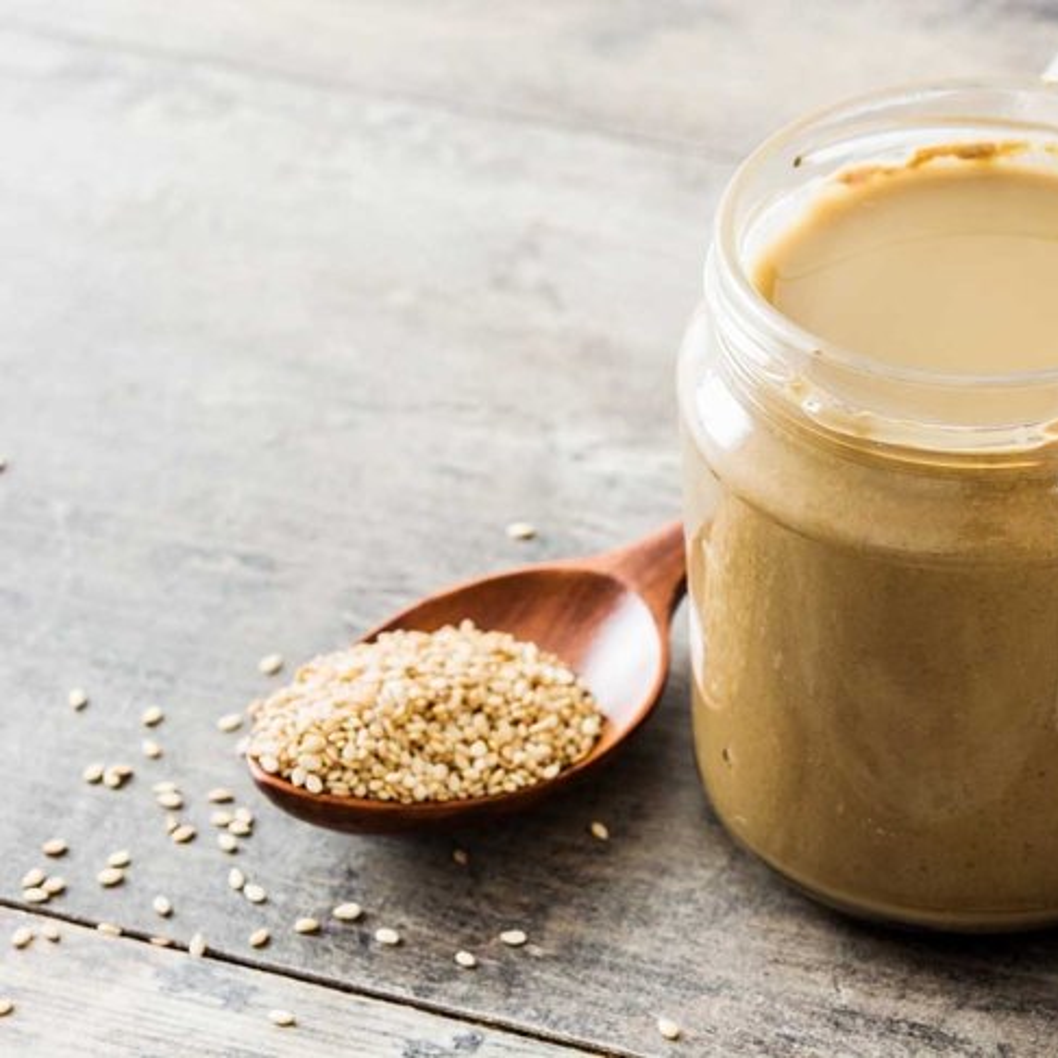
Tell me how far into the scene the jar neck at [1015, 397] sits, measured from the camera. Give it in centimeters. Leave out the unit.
37.9
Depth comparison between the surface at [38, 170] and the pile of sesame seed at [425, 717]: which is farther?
surface at [38, 170]
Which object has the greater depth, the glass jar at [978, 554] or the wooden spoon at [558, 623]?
wooden spoon
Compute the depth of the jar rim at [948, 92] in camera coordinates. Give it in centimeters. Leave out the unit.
42.7
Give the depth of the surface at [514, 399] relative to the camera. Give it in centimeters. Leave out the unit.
51.7
